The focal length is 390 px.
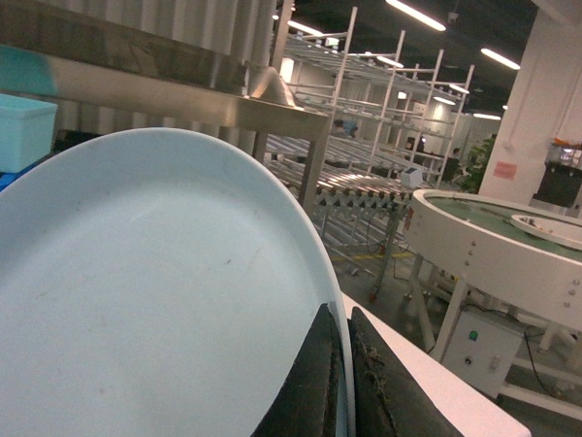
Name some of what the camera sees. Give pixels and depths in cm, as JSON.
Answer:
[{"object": "blue tray", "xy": [132, 310], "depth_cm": 13.4}]

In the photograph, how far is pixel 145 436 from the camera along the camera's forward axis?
0.11 metres

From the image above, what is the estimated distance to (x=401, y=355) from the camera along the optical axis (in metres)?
0.70

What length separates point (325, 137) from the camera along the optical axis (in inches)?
46.61

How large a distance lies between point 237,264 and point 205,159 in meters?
0.04

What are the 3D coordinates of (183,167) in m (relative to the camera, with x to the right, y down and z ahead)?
(-0.038, -0.018, 0.139)

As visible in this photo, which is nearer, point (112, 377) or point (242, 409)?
point (242, 409)

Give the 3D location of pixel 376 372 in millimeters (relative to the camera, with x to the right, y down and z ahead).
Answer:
(17, 30, 73)

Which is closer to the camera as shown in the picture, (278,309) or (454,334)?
(278,309)

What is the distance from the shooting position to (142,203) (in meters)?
0.15

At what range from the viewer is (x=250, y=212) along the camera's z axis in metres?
0.13

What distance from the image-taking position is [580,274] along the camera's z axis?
1368mm

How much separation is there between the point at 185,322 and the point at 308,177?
3.662ft

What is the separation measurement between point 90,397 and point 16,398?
2.6 centimetres

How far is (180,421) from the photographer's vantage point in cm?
10.7

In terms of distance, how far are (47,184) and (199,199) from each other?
6.0 centimetres

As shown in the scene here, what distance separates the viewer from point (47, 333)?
13.9 cm

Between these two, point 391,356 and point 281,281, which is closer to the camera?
point 391,356
